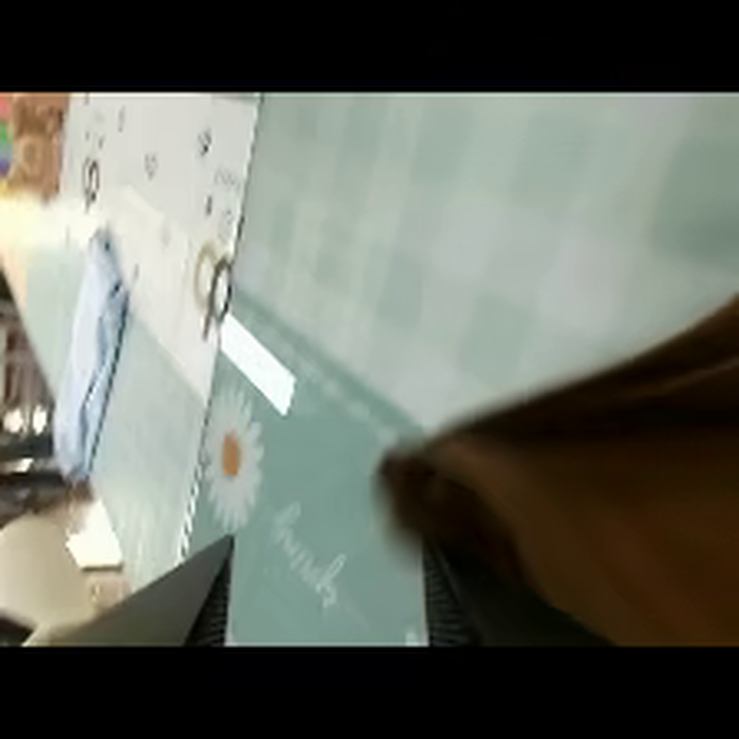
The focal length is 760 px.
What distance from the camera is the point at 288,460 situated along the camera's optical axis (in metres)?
0.501

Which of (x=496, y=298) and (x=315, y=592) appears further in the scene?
(x=315, y=592)

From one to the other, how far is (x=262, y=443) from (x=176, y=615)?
0.396 metres

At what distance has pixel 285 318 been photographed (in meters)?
0.506

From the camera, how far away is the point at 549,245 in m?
0.294

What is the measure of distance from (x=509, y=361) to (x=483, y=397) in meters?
0.022

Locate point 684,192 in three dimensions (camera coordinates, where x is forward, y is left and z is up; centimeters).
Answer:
(24.2, -11.6, 6.9)

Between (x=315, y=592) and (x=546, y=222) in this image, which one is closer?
(x=546, y=222)

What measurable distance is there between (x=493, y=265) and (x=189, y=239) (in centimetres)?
41.6

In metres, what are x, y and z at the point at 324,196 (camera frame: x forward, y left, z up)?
(0.458, -0.002, 0.130)

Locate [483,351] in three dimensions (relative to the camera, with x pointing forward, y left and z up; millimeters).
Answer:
(328, -71, 26)

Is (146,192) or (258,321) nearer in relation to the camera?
(258,321)

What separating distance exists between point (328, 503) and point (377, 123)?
217mm

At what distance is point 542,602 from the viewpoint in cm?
15.0

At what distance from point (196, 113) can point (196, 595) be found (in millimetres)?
602

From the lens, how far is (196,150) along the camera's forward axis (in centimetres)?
67.1

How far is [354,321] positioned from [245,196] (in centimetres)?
19.5

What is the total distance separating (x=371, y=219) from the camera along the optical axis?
411 mm

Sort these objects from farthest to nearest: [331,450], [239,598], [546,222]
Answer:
1. [239,598]
2. [331,450]
3. [546,222]

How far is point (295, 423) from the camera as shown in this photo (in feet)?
1.618

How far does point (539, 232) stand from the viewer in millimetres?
299

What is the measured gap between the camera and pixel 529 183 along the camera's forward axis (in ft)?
0.998

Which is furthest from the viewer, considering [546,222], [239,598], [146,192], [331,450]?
[146,192]
